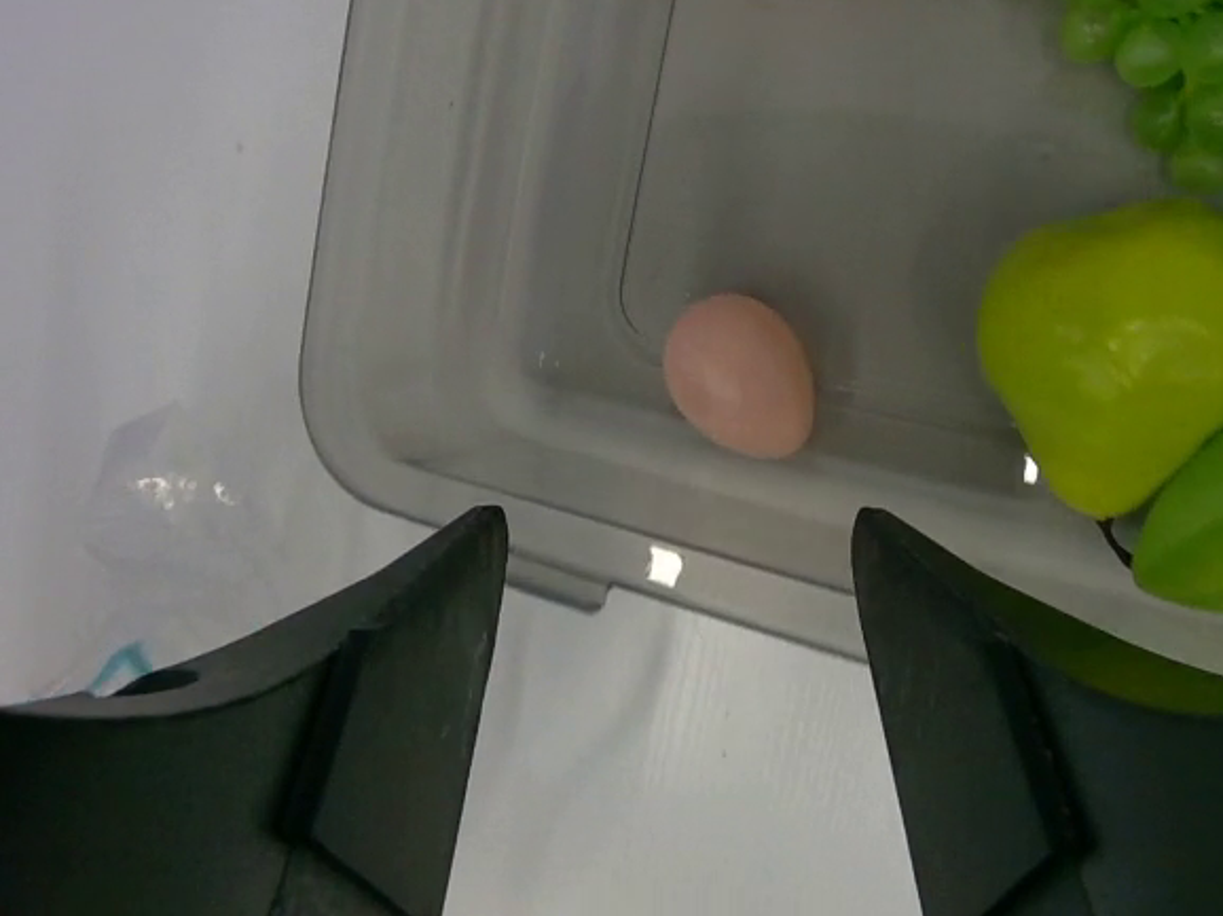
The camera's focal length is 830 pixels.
(1) Suppose the green fruit located at (1130,324) and the pink egg located at (735,362) switched positions. On which side of the pink egg located at (735,362) would the green fruit located at (1130,324) then be, right or left?
Solution: left
(2) Does moving the pink egg located at (735,362) a short way to the right in the image take it farther from the green fruit located at (1130,324)?
Solution: no
